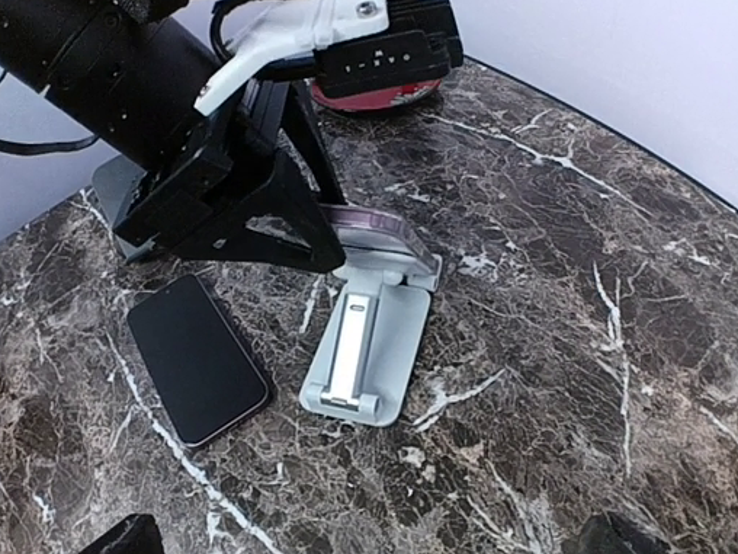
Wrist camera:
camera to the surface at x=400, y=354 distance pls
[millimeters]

321 millimeters

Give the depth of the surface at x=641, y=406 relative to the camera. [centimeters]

28.1 centimeters

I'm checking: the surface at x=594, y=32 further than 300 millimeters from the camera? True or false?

true

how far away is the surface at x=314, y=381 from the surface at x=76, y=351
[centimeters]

22.3 centimeters

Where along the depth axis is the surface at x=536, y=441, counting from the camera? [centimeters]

27.9 centimeters

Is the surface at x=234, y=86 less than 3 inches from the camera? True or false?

false

